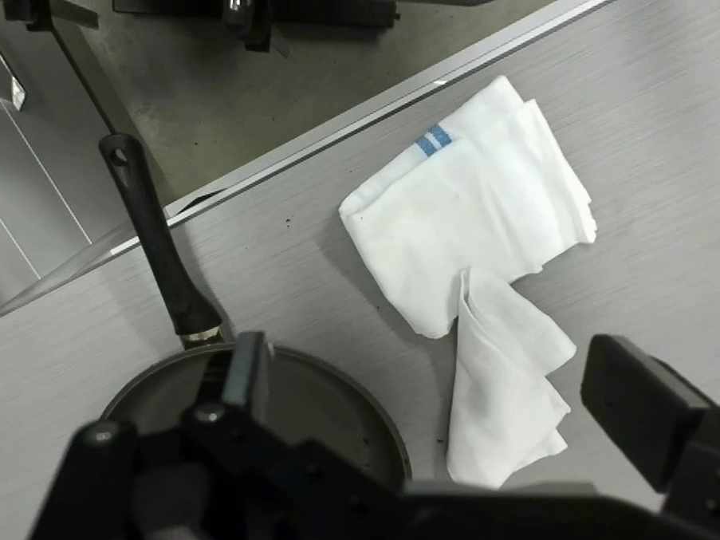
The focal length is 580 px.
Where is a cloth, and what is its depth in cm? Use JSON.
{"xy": [509, 407], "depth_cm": 54.8}
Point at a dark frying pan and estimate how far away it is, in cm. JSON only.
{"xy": [321, 407], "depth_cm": 60.1}
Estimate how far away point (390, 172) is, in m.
0.517
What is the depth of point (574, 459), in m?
0.615
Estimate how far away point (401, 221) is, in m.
0.517
